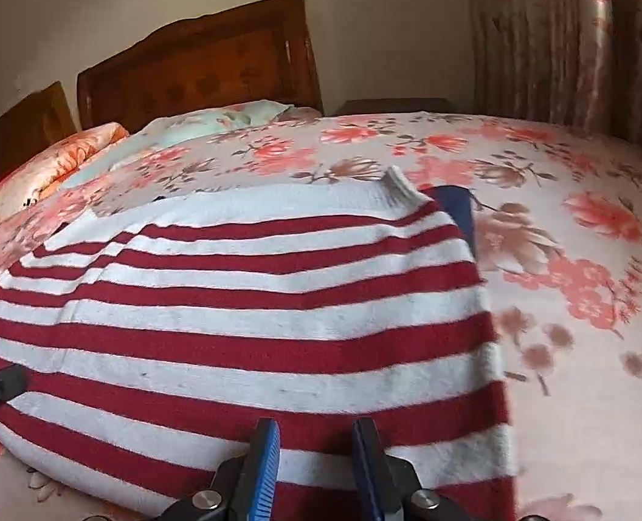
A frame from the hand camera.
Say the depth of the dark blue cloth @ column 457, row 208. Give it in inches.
8.9
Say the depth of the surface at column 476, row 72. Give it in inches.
52.5
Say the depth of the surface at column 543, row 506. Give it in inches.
3.6
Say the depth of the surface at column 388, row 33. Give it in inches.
60.0
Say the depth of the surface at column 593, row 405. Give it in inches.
4.7
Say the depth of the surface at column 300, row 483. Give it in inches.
4.2
